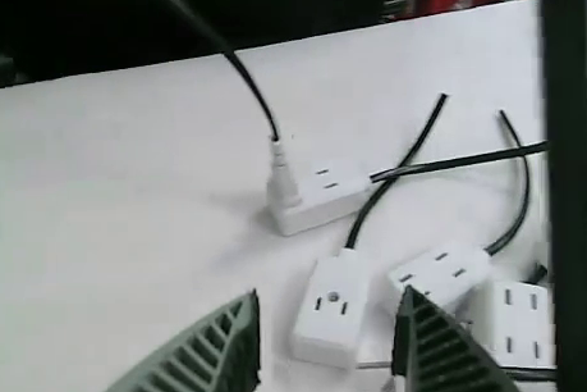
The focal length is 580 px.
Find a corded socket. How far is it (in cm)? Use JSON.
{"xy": [333, 188], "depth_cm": 28.2}
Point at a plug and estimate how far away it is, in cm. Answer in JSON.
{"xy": [326, 332], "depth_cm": 23.8}
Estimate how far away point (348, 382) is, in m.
0.230
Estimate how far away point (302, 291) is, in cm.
25.5
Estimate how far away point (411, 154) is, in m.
0.297
